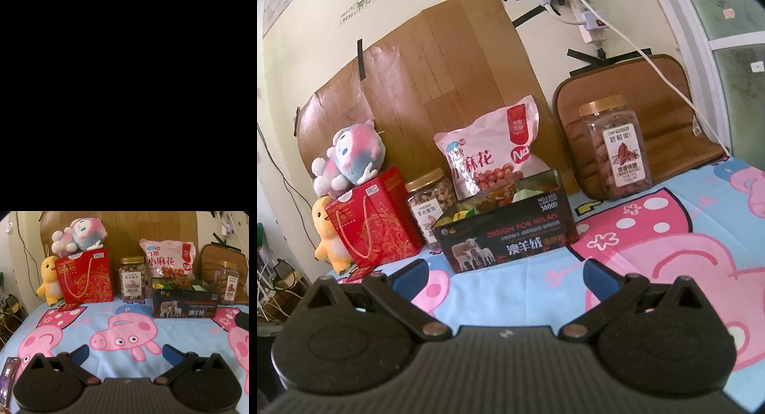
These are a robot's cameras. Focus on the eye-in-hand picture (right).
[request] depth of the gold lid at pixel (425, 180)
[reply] 18.1 inches, roughly.
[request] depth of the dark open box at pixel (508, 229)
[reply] 12.7 inches, roughly.
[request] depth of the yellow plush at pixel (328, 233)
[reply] 20.0 inches, roughly.
